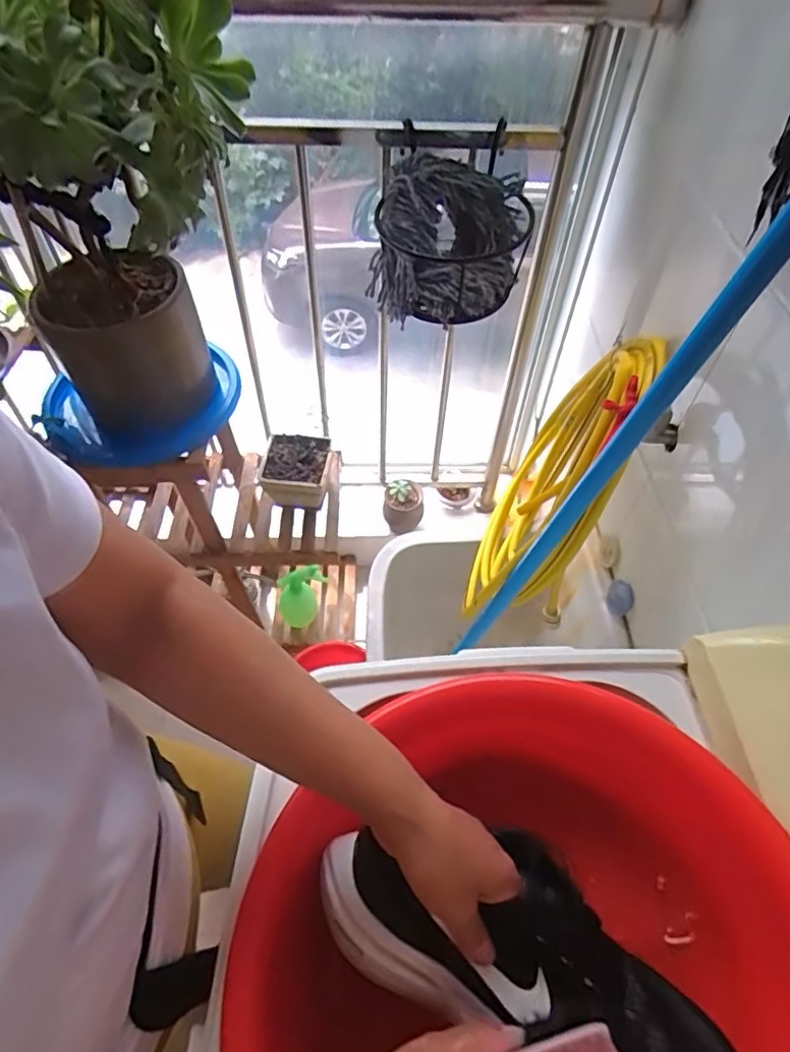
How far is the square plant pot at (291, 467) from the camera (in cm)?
108.1
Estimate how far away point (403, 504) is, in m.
1.335
